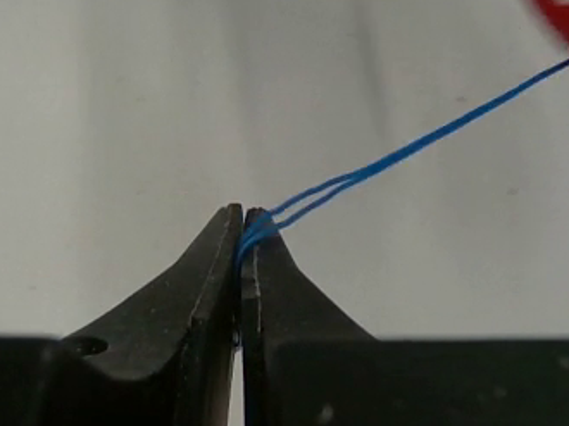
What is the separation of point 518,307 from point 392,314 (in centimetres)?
13.2

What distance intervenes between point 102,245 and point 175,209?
0.06 metres

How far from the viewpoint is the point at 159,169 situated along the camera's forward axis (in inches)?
18.26

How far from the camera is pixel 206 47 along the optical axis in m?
0.51

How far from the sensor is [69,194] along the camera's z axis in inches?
16.88

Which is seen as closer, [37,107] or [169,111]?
[37,107]

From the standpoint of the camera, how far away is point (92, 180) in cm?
43.9

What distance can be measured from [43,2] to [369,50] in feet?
0.91

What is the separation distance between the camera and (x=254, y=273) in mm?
107

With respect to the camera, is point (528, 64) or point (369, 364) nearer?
point (369, 364)

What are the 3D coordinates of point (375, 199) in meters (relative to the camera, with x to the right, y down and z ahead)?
(0.072, -0.012, 0.545)

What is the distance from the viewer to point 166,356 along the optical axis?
2.84 inches

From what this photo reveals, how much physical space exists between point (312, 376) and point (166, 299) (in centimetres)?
6.3

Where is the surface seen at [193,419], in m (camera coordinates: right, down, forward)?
(-0.007, 0.016, 0.055)

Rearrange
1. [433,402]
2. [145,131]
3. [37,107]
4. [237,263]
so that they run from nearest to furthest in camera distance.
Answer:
1. [433,402]
2. [237,263]
3. [37,107]
4. [145,131]

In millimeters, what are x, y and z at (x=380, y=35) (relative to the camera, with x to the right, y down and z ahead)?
(87, -161, 602)

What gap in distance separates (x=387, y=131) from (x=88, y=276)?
27.9 cm

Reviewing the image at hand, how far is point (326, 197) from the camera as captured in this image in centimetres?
51.6

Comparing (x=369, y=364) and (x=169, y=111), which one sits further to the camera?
(x=169, y=111)

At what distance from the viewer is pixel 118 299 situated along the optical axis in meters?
0.43

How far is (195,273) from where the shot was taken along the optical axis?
10.5 centimetres

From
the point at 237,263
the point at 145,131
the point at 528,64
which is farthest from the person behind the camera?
the point at 528,64

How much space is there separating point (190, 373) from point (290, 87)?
19.23 inches
